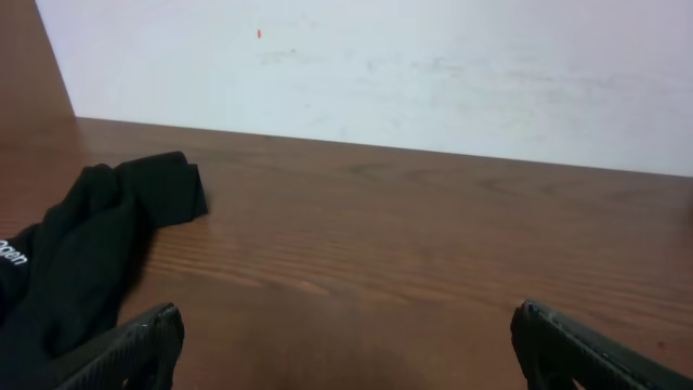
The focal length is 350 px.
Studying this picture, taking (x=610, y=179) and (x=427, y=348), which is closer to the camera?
(x=427, y=348)

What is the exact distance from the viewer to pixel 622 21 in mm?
500

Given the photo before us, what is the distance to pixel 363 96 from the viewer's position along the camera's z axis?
585mm

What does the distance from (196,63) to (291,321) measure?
0.477 metres

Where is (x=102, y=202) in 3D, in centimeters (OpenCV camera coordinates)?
(-22.3, 0.5, 31.4)

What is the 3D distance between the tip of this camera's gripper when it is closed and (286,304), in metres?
0.229

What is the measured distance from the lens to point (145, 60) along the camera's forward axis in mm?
581

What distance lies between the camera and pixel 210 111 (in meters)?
0.619

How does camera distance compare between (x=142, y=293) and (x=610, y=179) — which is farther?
(x=610, y=179)

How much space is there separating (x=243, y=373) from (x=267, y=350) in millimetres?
24

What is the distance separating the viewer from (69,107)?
24.89 inches

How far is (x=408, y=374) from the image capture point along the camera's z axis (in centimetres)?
26.1

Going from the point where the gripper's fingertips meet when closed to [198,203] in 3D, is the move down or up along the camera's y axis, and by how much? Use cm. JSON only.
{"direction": "up", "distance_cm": 2.6}

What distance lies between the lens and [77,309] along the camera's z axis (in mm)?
250

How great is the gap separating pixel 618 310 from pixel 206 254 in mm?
404

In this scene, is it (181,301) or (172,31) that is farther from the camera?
(172,31)

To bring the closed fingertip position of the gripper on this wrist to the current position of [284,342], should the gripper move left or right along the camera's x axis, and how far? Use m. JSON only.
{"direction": "left", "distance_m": 0.050}

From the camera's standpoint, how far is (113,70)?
595mm

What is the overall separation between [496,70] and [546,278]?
0.339 m

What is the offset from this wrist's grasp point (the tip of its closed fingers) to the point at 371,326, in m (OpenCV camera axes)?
(0.020, 0.076, 0.199)

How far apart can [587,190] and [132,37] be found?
758 millimetres

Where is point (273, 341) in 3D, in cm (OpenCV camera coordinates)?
(-6.0, 11.5, 27.6)

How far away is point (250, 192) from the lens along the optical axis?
463 millimetres

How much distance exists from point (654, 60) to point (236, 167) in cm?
64.5

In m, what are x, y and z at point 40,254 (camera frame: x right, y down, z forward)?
(-0.247, 0.046, 0.278)

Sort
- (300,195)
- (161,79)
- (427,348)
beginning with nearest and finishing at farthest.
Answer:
(427,348), (300,195), (161,79)

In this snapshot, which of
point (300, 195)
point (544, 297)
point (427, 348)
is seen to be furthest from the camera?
point (300, 195)
